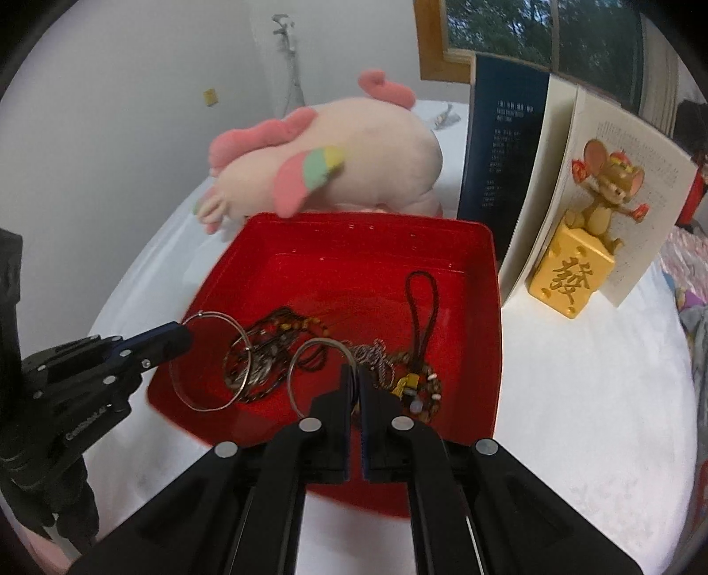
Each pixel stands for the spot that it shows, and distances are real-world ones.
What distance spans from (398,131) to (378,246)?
126 millimetres

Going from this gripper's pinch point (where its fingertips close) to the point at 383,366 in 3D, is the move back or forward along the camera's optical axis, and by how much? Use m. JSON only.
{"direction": "forward", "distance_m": 0.087}

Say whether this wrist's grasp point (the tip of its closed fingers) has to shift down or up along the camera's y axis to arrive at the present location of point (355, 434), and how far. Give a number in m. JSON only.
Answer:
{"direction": "down", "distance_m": 0.067}

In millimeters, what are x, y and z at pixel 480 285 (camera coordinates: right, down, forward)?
(109, -14, 215)

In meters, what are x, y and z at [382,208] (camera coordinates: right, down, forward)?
(0.034, -0.110, 0.305)

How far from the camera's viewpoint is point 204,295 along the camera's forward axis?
23.1 cm

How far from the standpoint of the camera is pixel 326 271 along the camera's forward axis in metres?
0.303

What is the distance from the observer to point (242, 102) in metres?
1.162

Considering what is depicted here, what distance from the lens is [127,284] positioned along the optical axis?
15.10 inches

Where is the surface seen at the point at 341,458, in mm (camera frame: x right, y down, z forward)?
(-3, 45, 70)

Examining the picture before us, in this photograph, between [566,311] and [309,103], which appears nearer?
[566,311]

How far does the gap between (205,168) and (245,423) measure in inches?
53.55

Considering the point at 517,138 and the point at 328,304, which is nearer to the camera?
the point at 517,138

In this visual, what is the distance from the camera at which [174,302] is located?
32.1 centimetres

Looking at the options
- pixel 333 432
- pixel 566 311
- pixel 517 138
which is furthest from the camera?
pixel 566 311

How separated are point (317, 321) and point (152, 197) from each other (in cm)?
113.7

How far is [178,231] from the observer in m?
0.440

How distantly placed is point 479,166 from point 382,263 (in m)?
0.146

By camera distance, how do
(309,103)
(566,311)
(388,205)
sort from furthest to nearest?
(309,103) > (388,205) > (566,311)

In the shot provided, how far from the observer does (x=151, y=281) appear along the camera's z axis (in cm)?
36.6

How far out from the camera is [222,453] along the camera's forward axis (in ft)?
0.204

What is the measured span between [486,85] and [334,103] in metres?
0.181

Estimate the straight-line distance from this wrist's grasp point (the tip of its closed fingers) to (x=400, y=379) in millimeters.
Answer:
94

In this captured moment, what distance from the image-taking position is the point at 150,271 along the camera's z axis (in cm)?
38.4

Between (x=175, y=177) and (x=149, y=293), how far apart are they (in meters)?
0.961

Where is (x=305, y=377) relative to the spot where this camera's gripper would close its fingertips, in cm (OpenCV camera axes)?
(-4.3, 3.0, 10.3)

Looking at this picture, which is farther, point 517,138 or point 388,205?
point 388,205
